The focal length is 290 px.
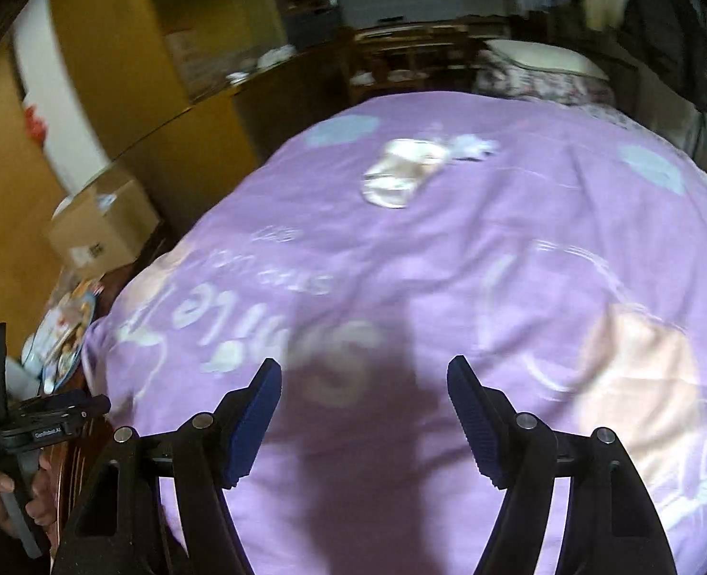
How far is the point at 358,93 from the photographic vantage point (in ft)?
4.450

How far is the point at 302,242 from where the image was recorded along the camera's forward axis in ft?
1.028

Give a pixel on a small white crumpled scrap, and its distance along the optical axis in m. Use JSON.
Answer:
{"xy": [474, 148], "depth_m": 0.331}

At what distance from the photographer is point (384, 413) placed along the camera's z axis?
7.23 inches

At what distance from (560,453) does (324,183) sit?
0.394m

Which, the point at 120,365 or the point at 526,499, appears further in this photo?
the point at 120,365

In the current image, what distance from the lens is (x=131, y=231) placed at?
0.645 m

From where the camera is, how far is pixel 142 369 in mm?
259

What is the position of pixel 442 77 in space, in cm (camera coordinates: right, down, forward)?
(76.7, -187.2, 203.8)

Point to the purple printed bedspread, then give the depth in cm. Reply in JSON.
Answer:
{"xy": [412, 277], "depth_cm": 24.7}

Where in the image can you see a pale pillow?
[541,58]

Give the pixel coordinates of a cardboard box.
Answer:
(102, 225)

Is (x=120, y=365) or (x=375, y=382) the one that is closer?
(x=375, y=382)

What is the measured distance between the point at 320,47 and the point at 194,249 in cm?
155.4

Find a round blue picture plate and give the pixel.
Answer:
(64, 340)

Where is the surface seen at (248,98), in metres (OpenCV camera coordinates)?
(-0.287, -0.506, 0.638)

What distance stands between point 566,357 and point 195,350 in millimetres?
322

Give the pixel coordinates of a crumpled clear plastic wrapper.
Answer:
(403, 175)

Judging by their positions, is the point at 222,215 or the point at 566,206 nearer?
the point at 566,206

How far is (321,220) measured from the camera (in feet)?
1.095

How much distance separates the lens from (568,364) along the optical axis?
16.3cm

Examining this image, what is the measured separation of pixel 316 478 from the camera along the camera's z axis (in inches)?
6.51

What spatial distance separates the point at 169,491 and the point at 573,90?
6.461 ft
